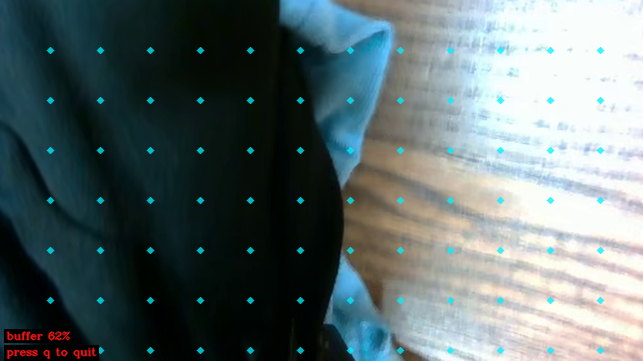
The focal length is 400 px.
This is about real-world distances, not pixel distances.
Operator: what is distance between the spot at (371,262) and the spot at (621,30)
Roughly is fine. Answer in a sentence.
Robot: Measured in 3D, the distance from the spot at (371,262) to the spot at (621,30) is 8 centimeters.
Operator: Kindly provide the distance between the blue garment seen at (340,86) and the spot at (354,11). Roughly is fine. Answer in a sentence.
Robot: The spot at (354,11) lies at a distance from the blue garment seen at (340,86) of about 2 centimeters.
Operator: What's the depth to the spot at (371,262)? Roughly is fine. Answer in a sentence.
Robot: The z-distance from the camera to the spot at (371,262) is 11 centimeters.
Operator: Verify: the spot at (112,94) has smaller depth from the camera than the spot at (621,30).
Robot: Yes
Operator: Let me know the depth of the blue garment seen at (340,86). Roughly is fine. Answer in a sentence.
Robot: Seen from the camera, the blue garment seen at (340,86) lies at a depth of 10 centimeters.
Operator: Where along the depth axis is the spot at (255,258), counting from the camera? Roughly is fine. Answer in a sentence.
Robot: The camera's distance to the spot at (255,258) comes out to 8 centimeters.
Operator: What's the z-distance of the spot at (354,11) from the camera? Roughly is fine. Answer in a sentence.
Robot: The spot at (354,11) is at a depth of 10 centimeters.
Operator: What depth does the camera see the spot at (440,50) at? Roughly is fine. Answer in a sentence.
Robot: The camera sees the spot at (440,50) at a depth of 10 centimeters.
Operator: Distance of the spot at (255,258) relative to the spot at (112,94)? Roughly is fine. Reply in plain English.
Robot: Straight-line distance, the spot at (112,94) to the spot at (255,258): 4 centimeters.
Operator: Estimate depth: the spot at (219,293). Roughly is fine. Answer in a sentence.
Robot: The spot at (219,293) sits 8 centimeters from the camera.
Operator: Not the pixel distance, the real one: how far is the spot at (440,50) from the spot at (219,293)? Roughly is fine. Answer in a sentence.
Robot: As the crow flies, the spot at (440,50) to the spot at (219,293) is 8 centimeters.
